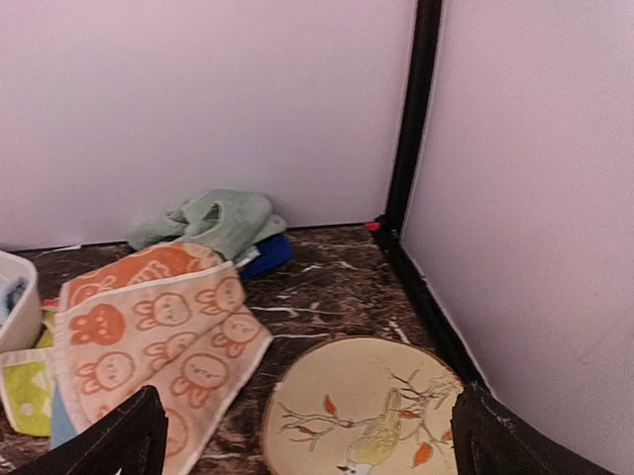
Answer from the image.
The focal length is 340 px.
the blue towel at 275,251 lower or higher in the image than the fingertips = higher
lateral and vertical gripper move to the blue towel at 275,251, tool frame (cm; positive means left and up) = [4.5, -12.4]
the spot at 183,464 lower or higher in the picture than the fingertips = lower
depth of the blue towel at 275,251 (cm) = 45.3
